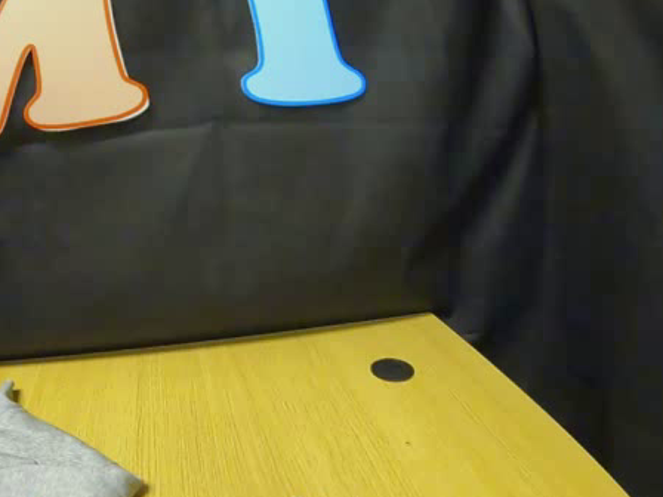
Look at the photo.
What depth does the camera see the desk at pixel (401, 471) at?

Depth: 0.40 m.

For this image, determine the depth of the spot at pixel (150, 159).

0.54 m.

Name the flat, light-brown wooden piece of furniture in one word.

Desk

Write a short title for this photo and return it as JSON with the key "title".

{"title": "Wooden Desk Against a Black Backdrop"}

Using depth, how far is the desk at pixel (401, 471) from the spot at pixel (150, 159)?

I'd say 0.48 m.

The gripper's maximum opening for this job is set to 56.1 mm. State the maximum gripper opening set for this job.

The maximum gripper opening is set to 56.1 mm.

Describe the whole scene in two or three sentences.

A light wooden desk with a round black disc set in its top stands in front of a black backdrop. Part of a grey piece of fabric lies on the desk at the lower left. The lower parts of an orange and a blue cut-out letter are visible on the backdrop at the top.

